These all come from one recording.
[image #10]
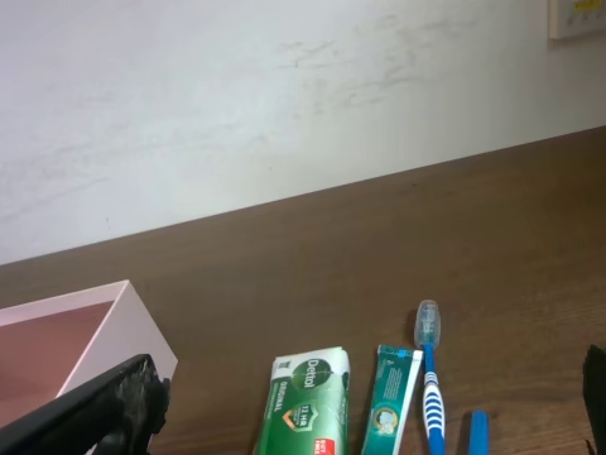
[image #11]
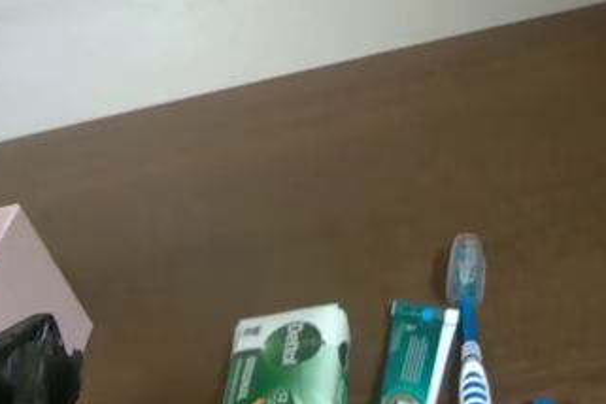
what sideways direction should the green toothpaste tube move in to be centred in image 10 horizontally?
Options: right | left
left
